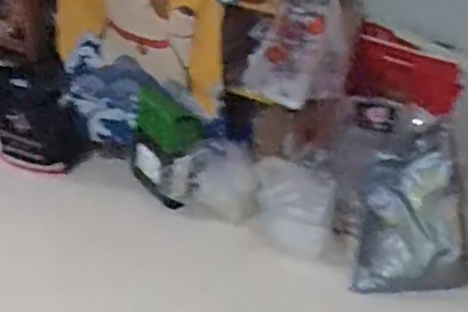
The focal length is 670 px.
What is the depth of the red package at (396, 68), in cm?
180.8
